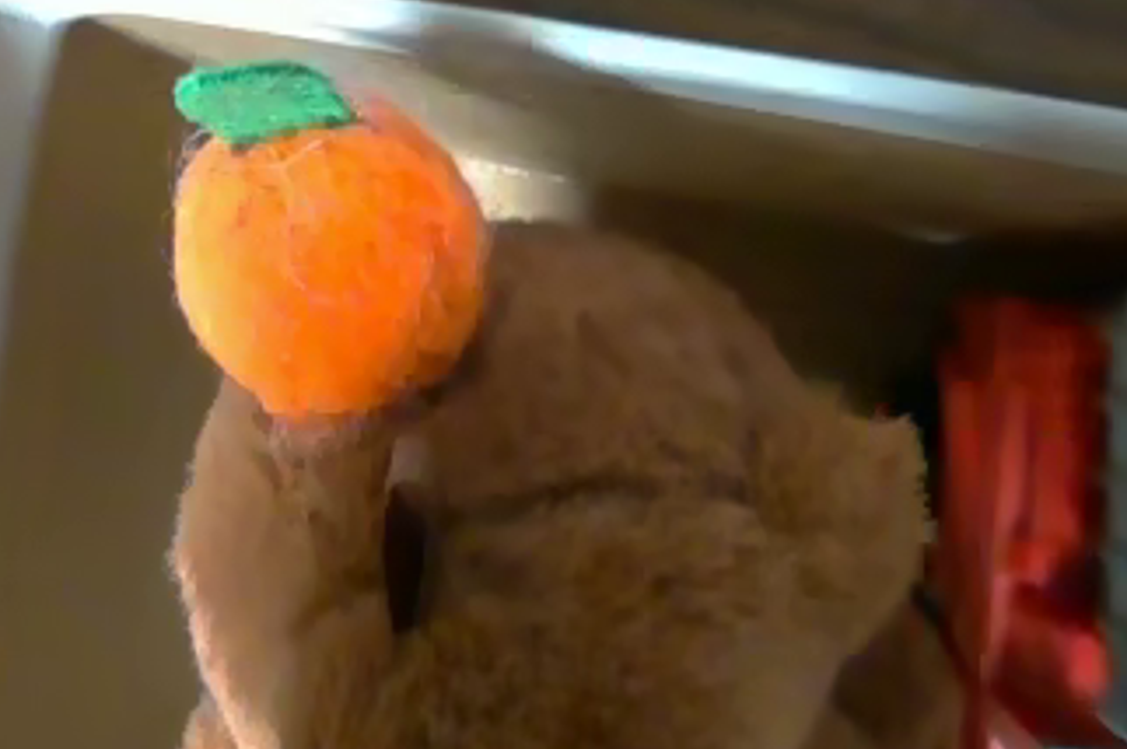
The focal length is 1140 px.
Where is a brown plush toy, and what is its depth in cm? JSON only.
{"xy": [551, 540], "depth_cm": 7.8}
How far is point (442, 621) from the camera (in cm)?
7.6
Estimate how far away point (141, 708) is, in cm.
15.2
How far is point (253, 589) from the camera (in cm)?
8.4
